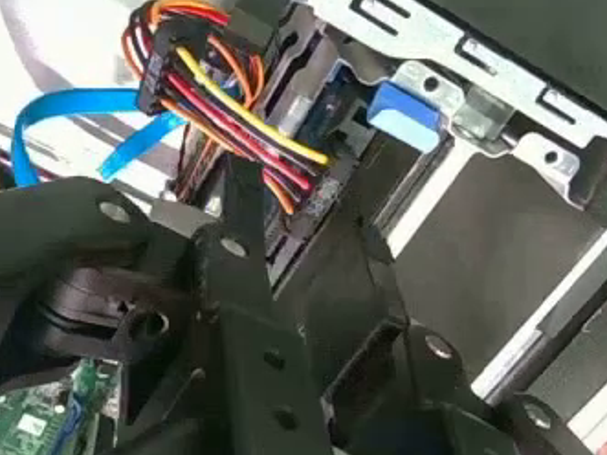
Estimate depth: point x=145, y=88. I need it in centimeters.
Answer:
17.8
Find the depth of point x=327, y=87. I need it in centimeters.
Answer:
18.0
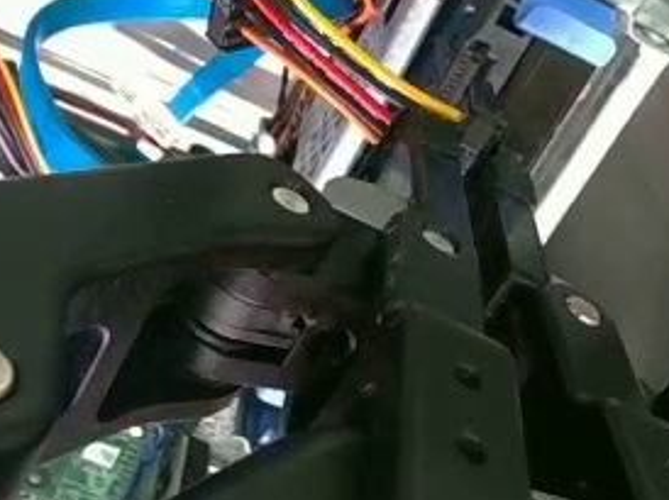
Estimate depth: point x=74, y=237. I need it in centimeters.
Answer:
9.2
Find the depth of point x=631, y=376. I need it in centimeters.
Answer:
11.7
